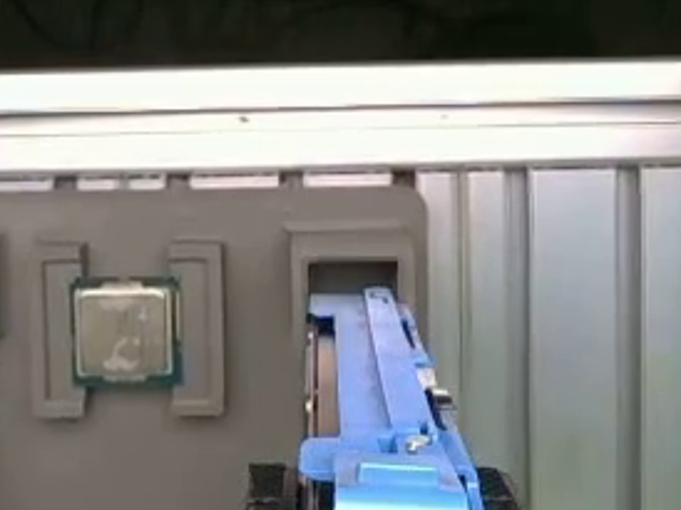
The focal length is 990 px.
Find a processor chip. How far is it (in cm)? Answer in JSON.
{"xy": [127, 319], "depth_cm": 33.1}
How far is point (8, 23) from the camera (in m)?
1.168
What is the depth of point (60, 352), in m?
0.335
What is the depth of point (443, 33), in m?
1.170
